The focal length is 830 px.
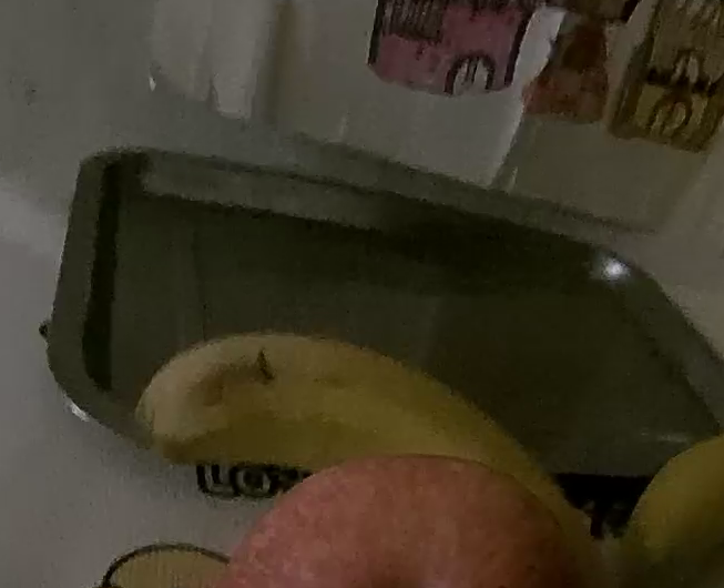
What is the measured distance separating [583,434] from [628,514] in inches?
1.77

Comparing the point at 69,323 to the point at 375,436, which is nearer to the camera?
the point at 375,436

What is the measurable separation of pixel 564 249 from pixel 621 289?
0.129 ft

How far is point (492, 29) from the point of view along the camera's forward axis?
1.300ft

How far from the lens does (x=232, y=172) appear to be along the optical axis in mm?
398

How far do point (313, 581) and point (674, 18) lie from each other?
0.398 metres

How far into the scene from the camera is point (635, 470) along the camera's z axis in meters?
0.279

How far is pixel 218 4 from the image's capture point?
35.8 cm

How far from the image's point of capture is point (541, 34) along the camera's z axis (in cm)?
40.0

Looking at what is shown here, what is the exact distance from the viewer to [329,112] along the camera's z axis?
39.2 cm

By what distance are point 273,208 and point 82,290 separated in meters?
0.149

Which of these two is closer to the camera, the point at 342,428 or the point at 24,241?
the point at 342,428

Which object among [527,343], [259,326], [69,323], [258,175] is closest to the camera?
[69,323]

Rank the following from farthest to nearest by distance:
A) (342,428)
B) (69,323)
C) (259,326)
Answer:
(259,326)
(69,323)
(342,428)

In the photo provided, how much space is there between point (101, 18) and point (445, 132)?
176mm

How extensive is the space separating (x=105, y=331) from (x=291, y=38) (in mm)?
174

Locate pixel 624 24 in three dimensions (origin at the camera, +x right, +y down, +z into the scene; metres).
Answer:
(0.136, -0.146, 0.411)

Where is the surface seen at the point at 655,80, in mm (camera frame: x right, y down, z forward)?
(160, -122, 432)

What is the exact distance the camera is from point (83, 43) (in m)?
0.358

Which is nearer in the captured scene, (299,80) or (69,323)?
(69,323)

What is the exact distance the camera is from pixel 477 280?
0.416 metres

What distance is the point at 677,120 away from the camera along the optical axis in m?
0.450

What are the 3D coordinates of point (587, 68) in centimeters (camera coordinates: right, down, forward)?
(11.5, -12.0, 41.3)
